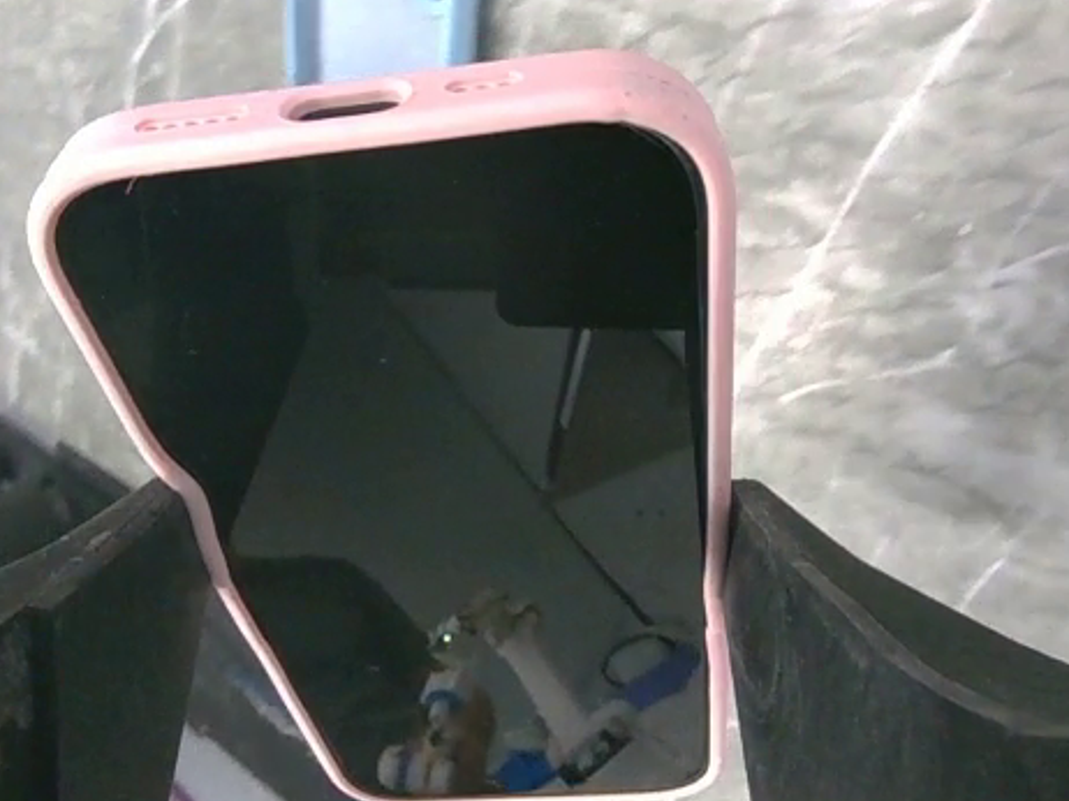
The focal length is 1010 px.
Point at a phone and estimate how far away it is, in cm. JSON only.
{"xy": [343, 258], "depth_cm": 10.8}
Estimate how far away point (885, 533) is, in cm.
25.0
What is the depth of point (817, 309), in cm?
24.6
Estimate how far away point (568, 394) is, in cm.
12.0
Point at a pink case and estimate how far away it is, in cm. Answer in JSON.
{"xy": [473, 100], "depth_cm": 9.6}
